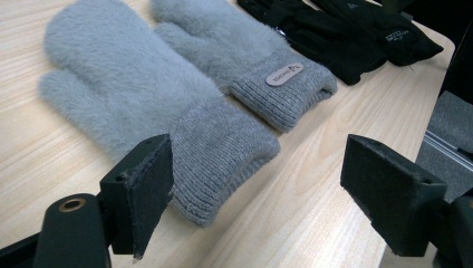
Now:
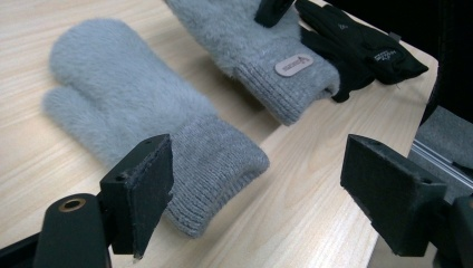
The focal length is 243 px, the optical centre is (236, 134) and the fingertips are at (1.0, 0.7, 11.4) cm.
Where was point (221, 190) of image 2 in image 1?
[231, 176]
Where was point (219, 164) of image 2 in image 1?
[228, 149]
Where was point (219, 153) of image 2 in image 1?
[227, 137]
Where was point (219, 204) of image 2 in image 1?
[228, 192]
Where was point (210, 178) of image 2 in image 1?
[219, 163]
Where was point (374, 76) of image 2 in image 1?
[385, 58]
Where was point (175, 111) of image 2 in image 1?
[180, 93]
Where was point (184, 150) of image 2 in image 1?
[190, 134]
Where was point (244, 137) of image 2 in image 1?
[253, 121]
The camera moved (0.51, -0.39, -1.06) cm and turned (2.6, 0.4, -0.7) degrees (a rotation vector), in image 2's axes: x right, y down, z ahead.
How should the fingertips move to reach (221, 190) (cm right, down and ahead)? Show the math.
In image 1: (231, 176)
Lens distortion: small
Corrected for the turn = (231, 176) rotated by (-2.6, -0.4, 0.7) degrees = (229, 187)
Parallax in x = 229 - 221 = 8 px, too small to triangulate
Depth ≈ 14.9 cm
Right of the camera = (x - centre x) × depth / focal length = (221 - 236) × 14.9 / 243 = -0.9 cm
Down from the camera = (y - centre y) × depth / focal length = (190 - 134) × 14.9 / 243 = 3.4 cm
From the fingertips = (right, down, depth) - fingertips = (-0.9, 3.4, 14.9) - (1.0, 0.7, 11.4) = (-1.9, 2.7, 3.5) cm
Would closing now pinch that exact spot? no
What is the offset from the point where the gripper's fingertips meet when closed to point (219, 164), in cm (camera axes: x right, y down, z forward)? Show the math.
In image 1: (228, 149)
Lens distortion: small
Corrected for the turn = (228, 149) rotated by (-2.6, -0.4, 0.7) degrees = (226, 160)
Parallax in x = 226 - 219 = 7 px, too small to triangulate
Depth ≈ 15.7 cm
Right of the camera = (x - centre x) × depth / focal length = (219 - 236) × 15.7 / 243 = -1.1 cm
Down from the camera = (y - centre y) × depth / focal length = (164 - 134) × 15.7 / 243 = 1.9 cm
From the fingertips = (right, down, depth) - fingertips = (-1.1, 1.9, 15.7) - (1.0, 0.7, 11.4) = (-2.1, 1.2, 4.3) cm
Would closing now pinch that exact spot? no
